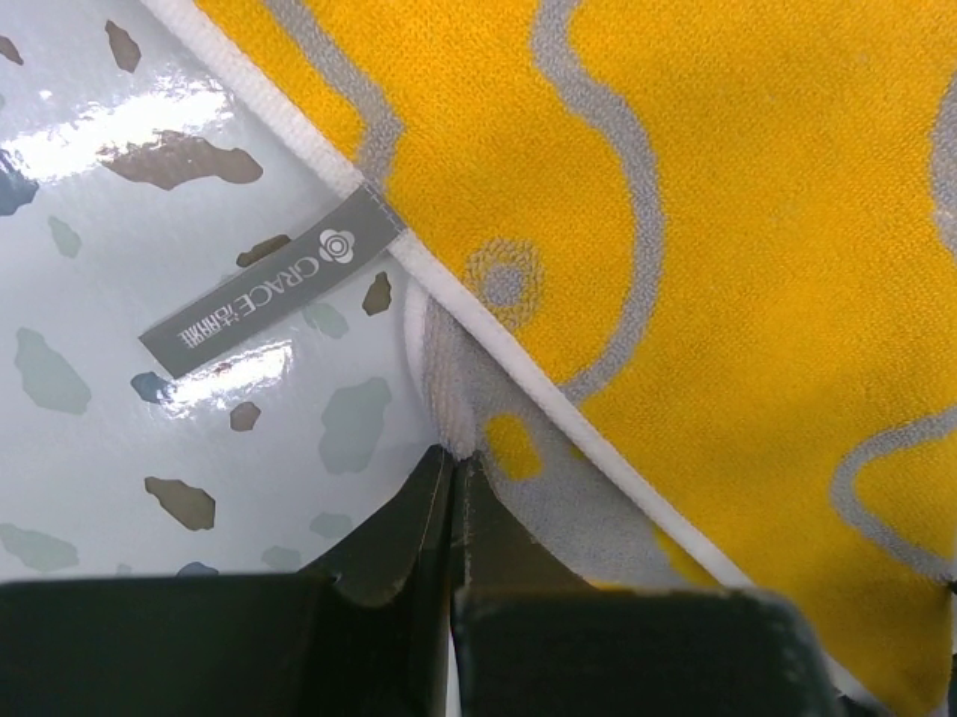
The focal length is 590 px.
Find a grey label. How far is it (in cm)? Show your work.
Position in the image: (361, 227)
Edges: (161, 362), (389, 208)
Apparent size = √((389 − 161)² + (362 − 208)²) = 275 px
Physical size ≈ 6.3 cm
Distance from the camera = focal length × physical size / apparent size = 590 × 6.3 / 275 = 13.5 cm
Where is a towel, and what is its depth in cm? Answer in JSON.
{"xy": [679, 208], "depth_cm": 13.2}
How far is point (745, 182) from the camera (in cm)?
13.2
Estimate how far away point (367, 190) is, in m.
0.125
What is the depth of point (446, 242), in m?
0.130
